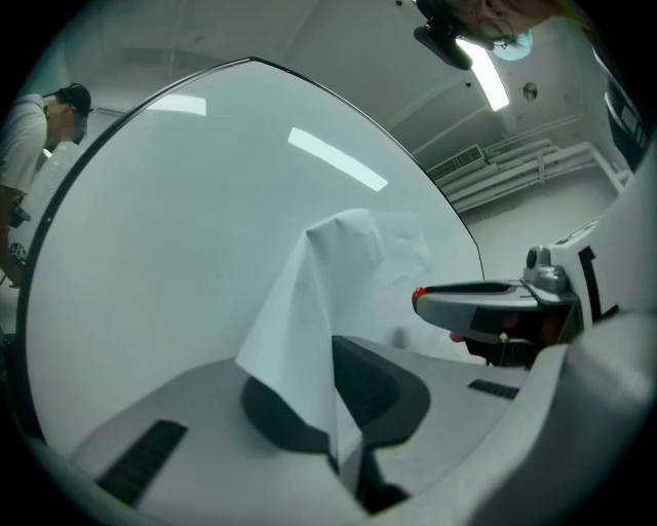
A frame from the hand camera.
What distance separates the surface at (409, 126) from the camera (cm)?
Approx. 138.7 cm
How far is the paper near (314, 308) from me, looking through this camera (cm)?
Approx. 11.7 cm
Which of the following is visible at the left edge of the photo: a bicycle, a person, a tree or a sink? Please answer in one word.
Person
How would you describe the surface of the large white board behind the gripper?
Plain, smooth and glossy
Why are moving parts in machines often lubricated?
Lubrication reduces friction and wear between the moving parts.
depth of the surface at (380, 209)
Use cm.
Approx. 19.7 cm
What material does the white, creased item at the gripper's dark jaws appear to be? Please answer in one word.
Paper
